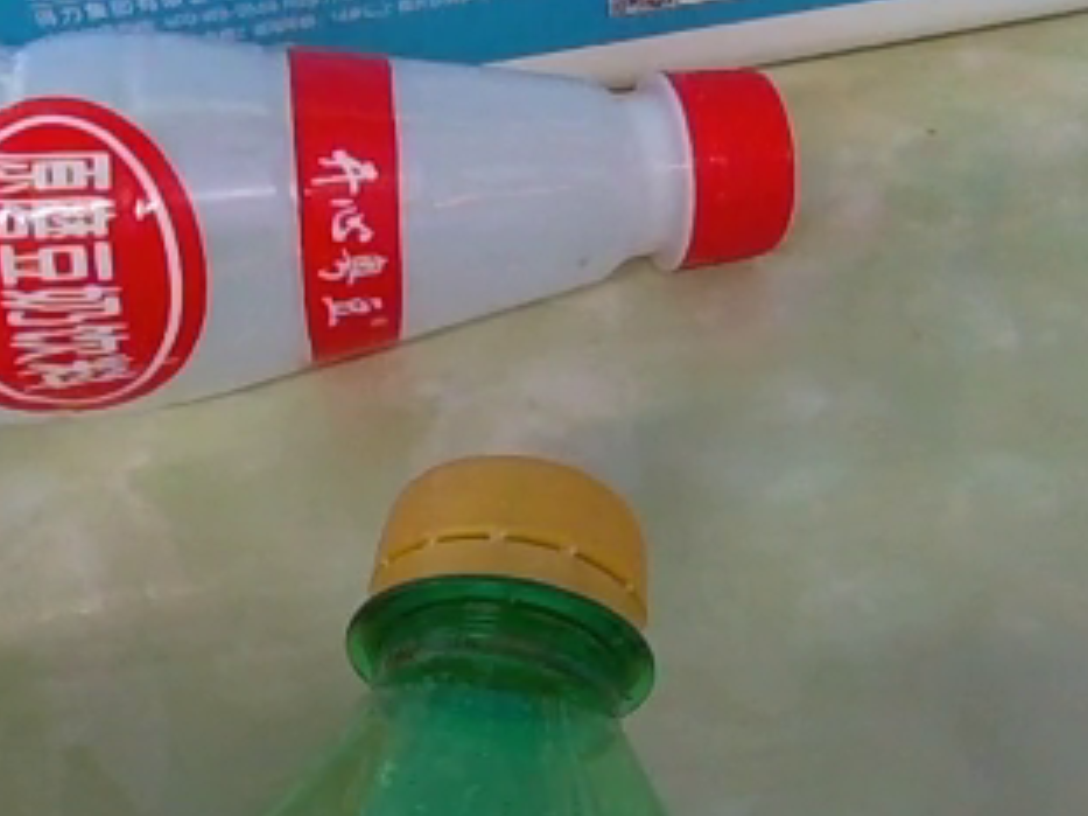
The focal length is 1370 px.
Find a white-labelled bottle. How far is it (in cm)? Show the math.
Pixel: (75, 222)
Edge pixels: (68, 37), (94, 407)
Size in the image = √((94 - 68)² + (407 - 37)²) = 371 px
Physical size ≈ 5.1 cm
Distance = focal length × physical size / size in the image = 1370 × 5.1 / 371 = 18.8 cm
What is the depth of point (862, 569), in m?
0.185
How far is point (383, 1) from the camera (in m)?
0.222
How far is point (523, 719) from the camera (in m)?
0.128
